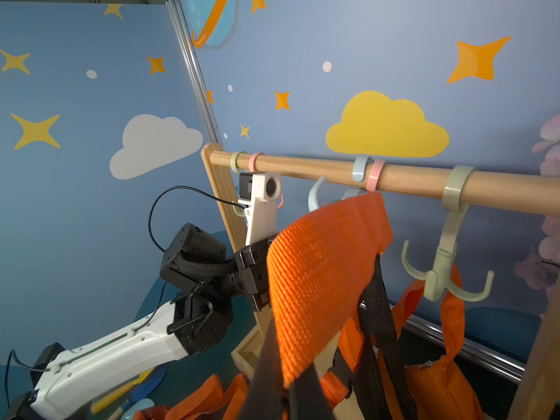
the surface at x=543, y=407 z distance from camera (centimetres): 25.4
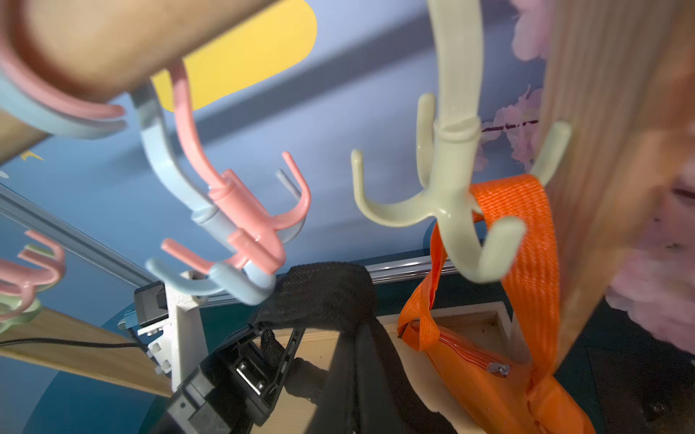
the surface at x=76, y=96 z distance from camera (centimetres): 7.5
